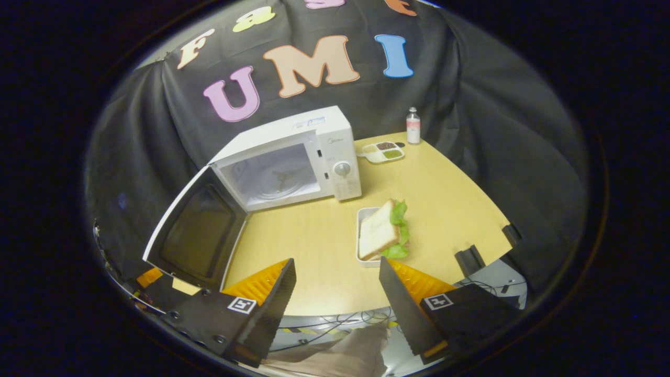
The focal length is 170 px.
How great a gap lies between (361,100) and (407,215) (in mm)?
594

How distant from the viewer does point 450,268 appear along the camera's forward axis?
26.9 centimetres

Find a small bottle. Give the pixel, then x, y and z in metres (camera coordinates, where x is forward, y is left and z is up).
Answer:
(413, 125), at (0.601, -0.329, 0.325)

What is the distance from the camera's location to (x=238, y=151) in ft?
1.305

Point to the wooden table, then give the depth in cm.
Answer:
(324, 245), 40.9 cm

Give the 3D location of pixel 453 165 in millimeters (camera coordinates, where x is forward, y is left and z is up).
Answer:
(505, -438, 118)

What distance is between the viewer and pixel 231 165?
0.500 metres

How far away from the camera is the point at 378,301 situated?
0.879 feet

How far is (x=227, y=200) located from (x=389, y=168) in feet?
1.870

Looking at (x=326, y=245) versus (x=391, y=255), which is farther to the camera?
(x=326, y=245)

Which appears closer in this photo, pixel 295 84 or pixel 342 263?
pixel 342 263

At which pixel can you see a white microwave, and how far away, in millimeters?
(313, 152), 413 millimeters

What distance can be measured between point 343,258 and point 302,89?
730 mm

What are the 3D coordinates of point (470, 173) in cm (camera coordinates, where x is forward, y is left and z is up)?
(80.4, -85.9, 14.9)

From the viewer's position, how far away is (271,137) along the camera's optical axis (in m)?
0.409

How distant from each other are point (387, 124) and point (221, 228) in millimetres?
856

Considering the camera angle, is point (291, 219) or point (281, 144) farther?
point (291, 219)

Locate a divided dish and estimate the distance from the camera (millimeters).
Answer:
(382,152), 654 millimeters

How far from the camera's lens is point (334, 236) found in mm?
424

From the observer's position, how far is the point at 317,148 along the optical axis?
40.5 centimetres

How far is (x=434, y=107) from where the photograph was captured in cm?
66.2
